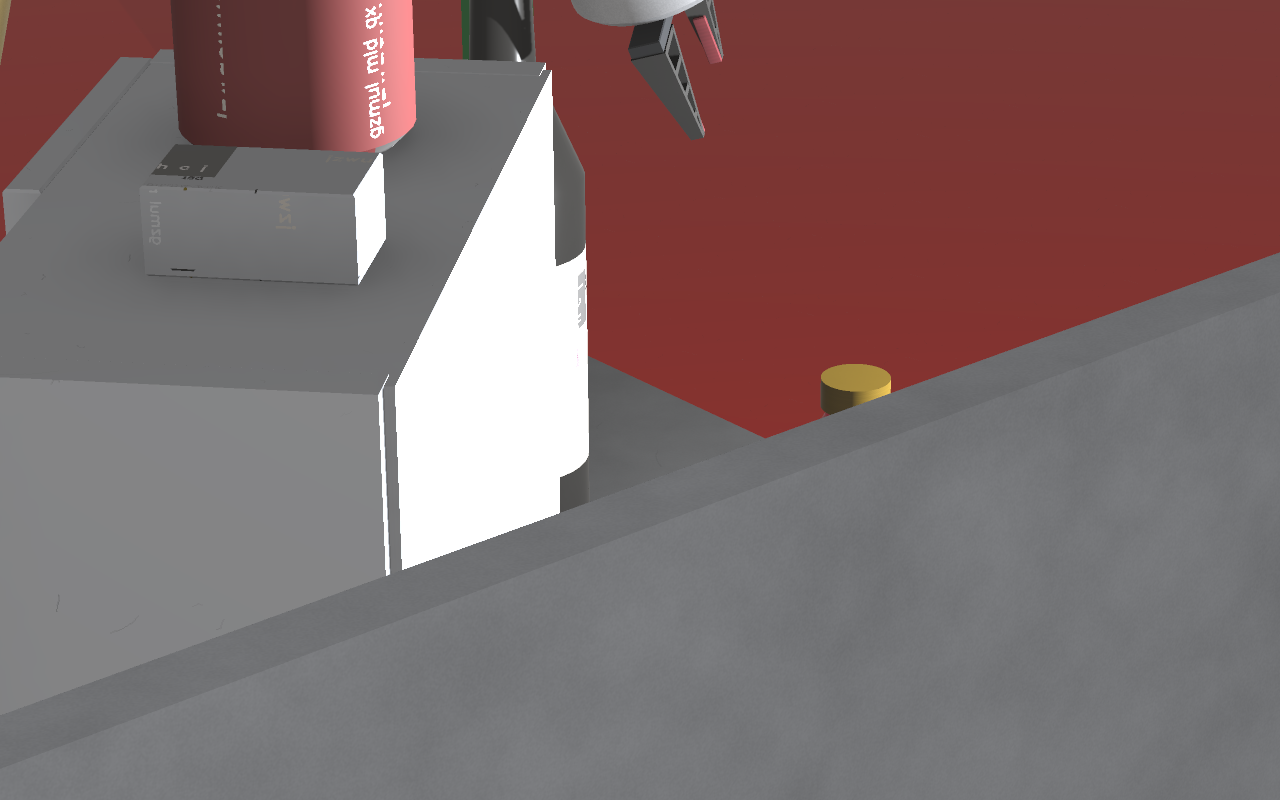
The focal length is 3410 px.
[INFO] the box @ (263, 214)/the surface at (168, 37) farther from lens: the surface at (168, 37)
[INFO] the surface at (568, 426) depth beyond the surface at (63, 187): 1.5 feet
[INFO] camera depth of the surface at (607, 354): 11.7 feet
[INFO] depth at the surface at (581, 481): 5.5 feet
[INFO] the surface at (447, 185) depth (from camera): 4.0 feet
[INFO] camera depth of the surface at (52, 121): 14.0 feet
